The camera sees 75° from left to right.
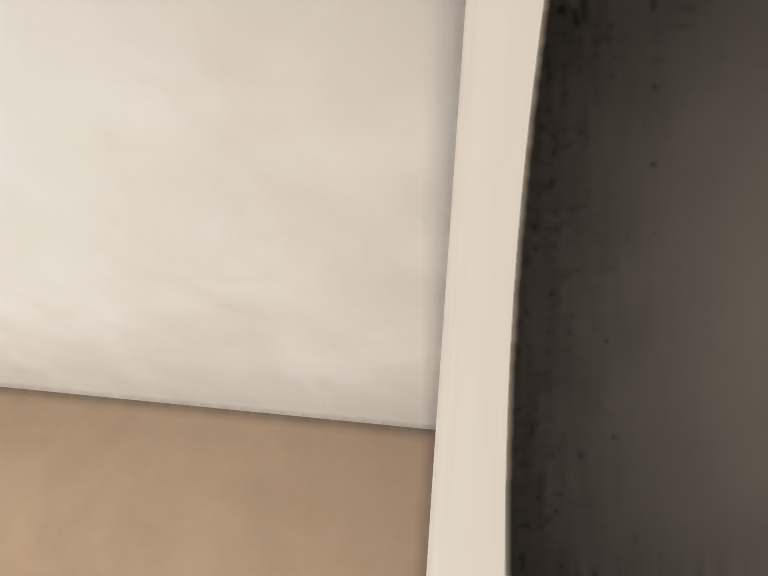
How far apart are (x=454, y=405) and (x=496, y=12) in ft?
0.173

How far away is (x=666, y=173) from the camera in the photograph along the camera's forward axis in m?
0.123

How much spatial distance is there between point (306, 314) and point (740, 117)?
1.016m

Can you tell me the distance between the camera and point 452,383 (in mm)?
92

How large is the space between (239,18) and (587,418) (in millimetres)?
560

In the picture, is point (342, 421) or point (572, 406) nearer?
point (572, 406)

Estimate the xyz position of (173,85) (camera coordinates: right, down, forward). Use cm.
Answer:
(-26.8, -25.8, 63.4)

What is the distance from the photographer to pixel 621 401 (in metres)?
0.143

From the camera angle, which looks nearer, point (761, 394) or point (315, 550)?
point (761, 394)

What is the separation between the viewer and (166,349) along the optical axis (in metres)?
1.324

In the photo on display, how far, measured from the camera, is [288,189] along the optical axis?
765 mm

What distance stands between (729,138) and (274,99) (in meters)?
0.612

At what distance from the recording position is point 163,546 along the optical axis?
4.737 ft

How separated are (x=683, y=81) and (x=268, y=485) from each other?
1606 mm

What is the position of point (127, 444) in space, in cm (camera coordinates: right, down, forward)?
(-83.7, 51.1, 162.4)

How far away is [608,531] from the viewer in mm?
147

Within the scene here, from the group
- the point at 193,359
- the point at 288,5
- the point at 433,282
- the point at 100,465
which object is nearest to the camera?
the point at 288,5

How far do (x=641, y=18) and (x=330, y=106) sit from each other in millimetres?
527

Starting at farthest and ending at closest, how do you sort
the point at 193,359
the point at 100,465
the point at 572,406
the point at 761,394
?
the point at 100,465 > the point at 193,359 > the point at 572,406 > the point at 761,394

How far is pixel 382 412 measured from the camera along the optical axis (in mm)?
1517

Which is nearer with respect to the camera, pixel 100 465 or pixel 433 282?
pixel 433 282

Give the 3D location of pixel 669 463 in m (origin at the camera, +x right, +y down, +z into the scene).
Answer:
(0.064, 0.039, 0.112)

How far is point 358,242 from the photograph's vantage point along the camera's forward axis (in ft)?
2.791
